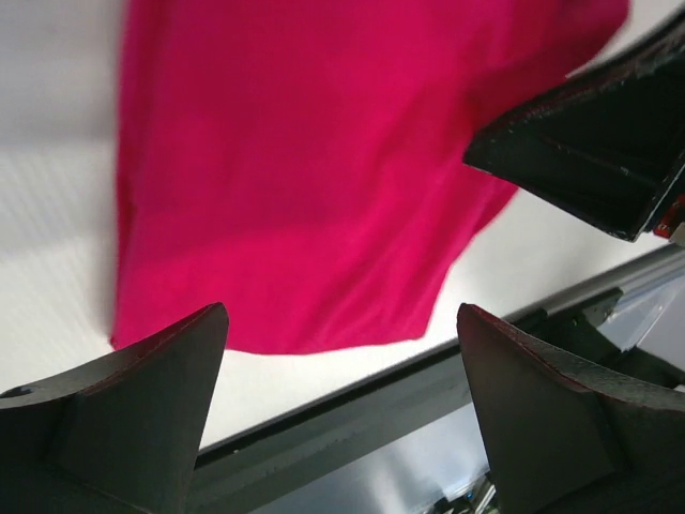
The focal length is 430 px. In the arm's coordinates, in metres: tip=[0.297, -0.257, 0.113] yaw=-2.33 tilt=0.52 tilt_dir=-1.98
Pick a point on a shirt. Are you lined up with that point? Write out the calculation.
Shirt: pixel (300, 160)
Going straight down, the gripper lands at: (250, 205)
Gap right in the image: about 0.026 m
Gap up in the image: about 0.019 m
Image right, in the arm's axes = (cos(yaw), sin(yaw)) = (cos(-2.33), sin(-2.33)) = (-0.688, -0.725)
Image up, in the arm's axes = (-sin(yaw), cos(yaw)) = (0.725, -0.688)
Move = gap right * image right + gap up * image up = 0.026 * (-0.688, -0.725) + 0.019 * (0.725, -0.688) = (-0.004, -0.032) m
Goal = tip + move = (0.297, -0.257) + (-0.004, -0.032) = (0.293, -0.289) m
Length of the move = sqrt((-0.004)^2 + (-0.032)^2) = 0.032 m
Lined up (within 0.02 m)? 0.032 >= 0.02, so no
